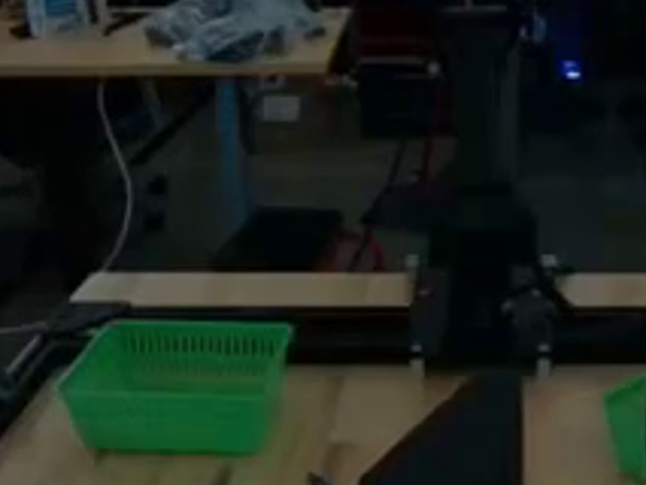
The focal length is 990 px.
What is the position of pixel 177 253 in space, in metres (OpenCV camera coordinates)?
(-0.412, 0.033, 3.041)

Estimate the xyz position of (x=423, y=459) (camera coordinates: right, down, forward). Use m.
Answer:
(0.008, 0.018, 0.079)

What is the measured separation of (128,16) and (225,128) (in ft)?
1.272

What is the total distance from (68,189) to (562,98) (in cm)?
186.1

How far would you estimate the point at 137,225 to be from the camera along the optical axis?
10.658 ft

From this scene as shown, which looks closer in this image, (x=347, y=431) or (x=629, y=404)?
(x=629, y=404)

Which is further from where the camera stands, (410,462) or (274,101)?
(274,101)

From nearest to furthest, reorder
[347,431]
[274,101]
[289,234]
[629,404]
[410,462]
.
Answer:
1. [410,462]
2. [629,404]
3. [347,431]
4. [289,234]
5. [274,101]

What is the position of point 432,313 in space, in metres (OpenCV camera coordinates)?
(0.095, 0.061, 0.839)

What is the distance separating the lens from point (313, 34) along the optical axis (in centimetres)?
246.0

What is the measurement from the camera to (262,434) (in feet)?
2.402

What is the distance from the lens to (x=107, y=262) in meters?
3.067

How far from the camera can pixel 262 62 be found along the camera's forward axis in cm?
229.9

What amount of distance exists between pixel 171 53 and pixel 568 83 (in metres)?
1.853

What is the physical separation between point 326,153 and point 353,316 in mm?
2836

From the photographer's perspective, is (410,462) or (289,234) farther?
(289,234)

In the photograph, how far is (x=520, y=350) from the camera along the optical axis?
0.817m

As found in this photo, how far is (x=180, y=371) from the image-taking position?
0.841 meters

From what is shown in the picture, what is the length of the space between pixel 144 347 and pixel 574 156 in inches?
121.36

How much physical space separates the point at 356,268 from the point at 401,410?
1.737 m

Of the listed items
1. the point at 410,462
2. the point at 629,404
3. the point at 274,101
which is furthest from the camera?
the point at 274,101

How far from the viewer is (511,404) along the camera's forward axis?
0.298 feet

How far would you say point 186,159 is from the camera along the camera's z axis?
12.441 ft
